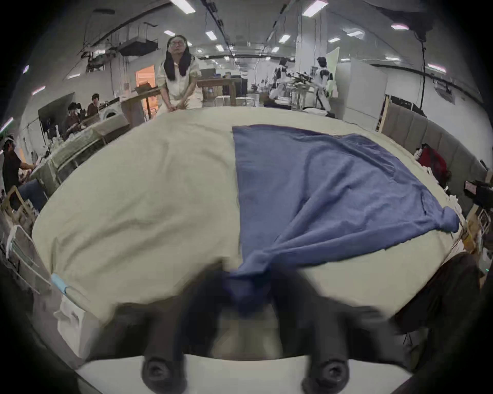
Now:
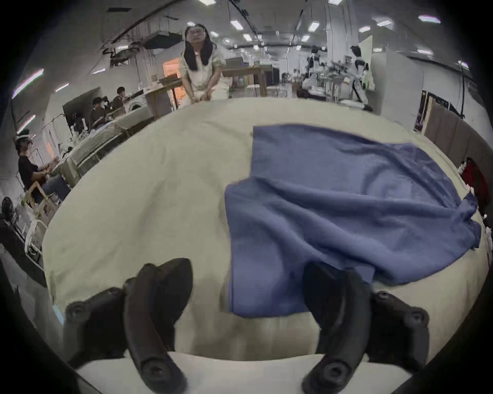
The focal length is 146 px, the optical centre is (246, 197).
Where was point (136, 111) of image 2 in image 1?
[113, 118]
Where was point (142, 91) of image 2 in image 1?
[118, 99]
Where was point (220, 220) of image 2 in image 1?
[225, 170]
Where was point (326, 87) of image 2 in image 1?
[292, 96]
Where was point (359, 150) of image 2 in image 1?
[311, 138]
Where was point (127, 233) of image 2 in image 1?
[152, 186]
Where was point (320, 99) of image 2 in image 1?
[286, 108]
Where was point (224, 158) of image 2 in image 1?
[217, 144]
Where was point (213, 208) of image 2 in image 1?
[218, 166]
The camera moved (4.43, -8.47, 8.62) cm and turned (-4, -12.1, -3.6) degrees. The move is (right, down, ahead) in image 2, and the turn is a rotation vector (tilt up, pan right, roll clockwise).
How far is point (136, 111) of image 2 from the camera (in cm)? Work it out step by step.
Match in image 1: (113, 118)
Lens distortion: too large to triangulate
Depth by eye ≈ 114.1 cm
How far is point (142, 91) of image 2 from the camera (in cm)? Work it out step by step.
Match in image 1: (118, 99)
Lens distortion: too large to triangulate
Depth by eye ≈ 140.1 cm
